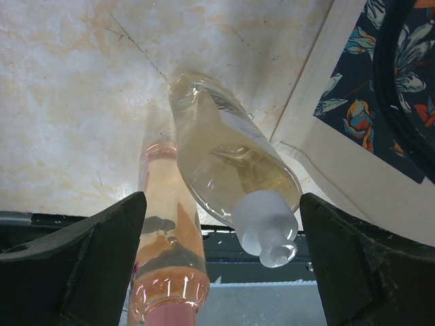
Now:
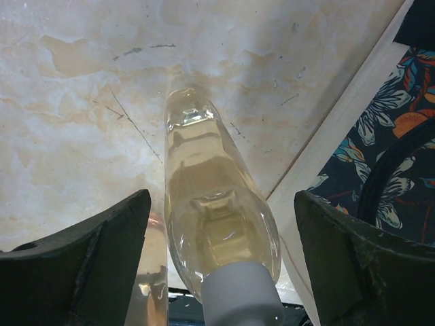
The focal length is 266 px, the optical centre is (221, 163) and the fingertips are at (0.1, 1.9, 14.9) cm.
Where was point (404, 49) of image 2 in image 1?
out of view
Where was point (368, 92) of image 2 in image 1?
out of view
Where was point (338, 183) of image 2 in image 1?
[354, 78]
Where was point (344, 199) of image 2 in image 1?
[362, 91]
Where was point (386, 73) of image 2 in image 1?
out of view
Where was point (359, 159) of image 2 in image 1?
[373, 45]
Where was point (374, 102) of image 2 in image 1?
out of view
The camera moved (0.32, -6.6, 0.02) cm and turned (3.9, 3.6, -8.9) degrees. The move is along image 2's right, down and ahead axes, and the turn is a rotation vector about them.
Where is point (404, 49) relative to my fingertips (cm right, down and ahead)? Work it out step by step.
In image 1: out of view, so can't triangulate
Estimated depth ≈ 23.2 cm
Right of the camera ≈ 16.2 cm
Down from the camera ≈ -10.0 cm
From the fingertips = (right, down, depth) - fingertips = (16.2, -10.0, 23.2) - (0.1, 1.9, 14.9) = (16.1, -11.9, 8.3) cm
Between the fingers? no
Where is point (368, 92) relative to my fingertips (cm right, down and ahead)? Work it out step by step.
In image 1: out of view, so can't triangulate
Estimated depth ≈ 24.9 cm
Right of the camera ≈ 14.0 cm
Down from the camera ≈ -6.7 cm
From the fingertips = (right, down, depth) - fingertips = (14.0, -6.7, 24.9) - (0.1, 1.9, 14.9) = (13.9, -8.6, 10.0) cm
Between the fingers? no
